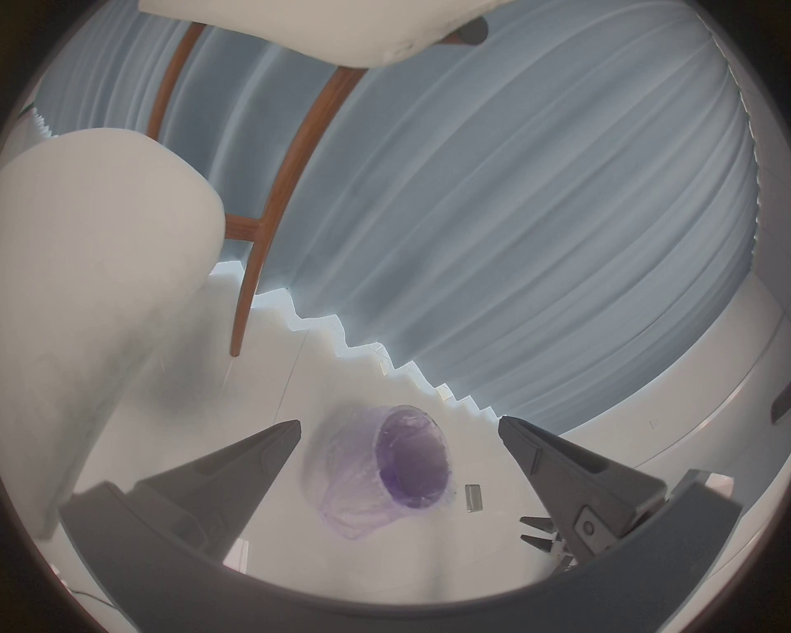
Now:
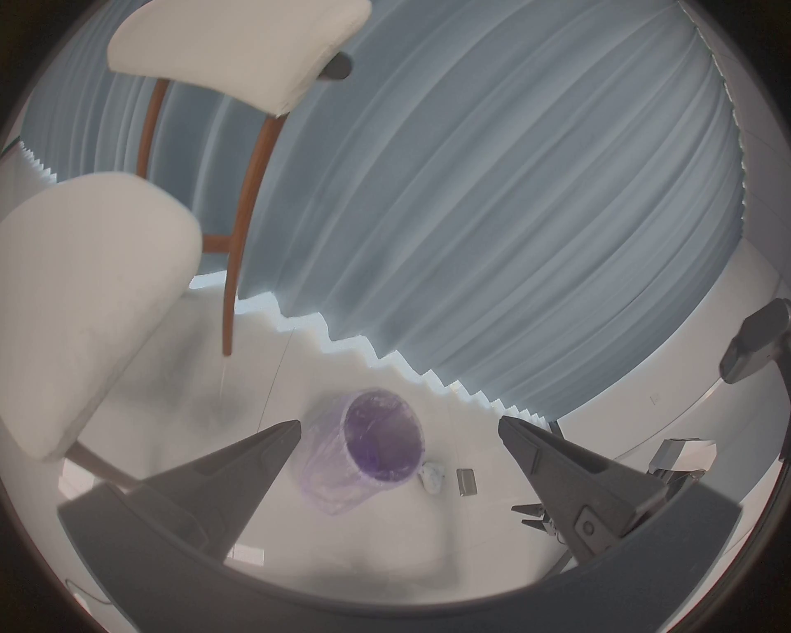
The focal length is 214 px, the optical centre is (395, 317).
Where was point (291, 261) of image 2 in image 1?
[315, 257]
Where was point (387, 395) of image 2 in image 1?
[416, 414]
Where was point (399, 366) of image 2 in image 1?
[414, 377]
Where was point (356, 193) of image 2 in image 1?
[403, 189]
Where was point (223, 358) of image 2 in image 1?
[230, 359]
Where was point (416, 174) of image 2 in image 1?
[464, 178]
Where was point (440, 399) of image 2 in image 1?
[451, 413]
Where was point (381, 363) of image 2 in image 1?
[396, 373]
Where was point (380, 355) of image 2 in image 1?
[396, 364]
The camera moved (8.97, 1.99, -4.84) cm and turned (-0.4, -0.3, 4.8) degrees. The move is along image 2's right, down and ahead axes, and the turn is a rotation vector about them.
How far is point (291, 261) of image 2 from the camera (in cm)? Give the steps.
Match in image 1: (315, 257)
Lens distortion: too large to triangulate
Depth ≈ 64.2 cm
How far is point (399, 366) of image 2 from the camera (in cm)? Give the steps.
Match in image 1: (414, 377)
Lens distortion: small
Corrected for the turn = (414, 377) rotated by (0.4, 0.3, -4.8) degrees = (420, 374)
Shift in x = 420 - 399 = 21 px
Pixels from centre = 420 - 395 = 25 px
Depth = (focal length · move right - pixels from centre · move ahead) / shift = (214 · 8.97 - 25 · (-4.84)) / 21 = (1919.58 - (-121)) / 21 = 2040.58 / 21 = 97.2 cm
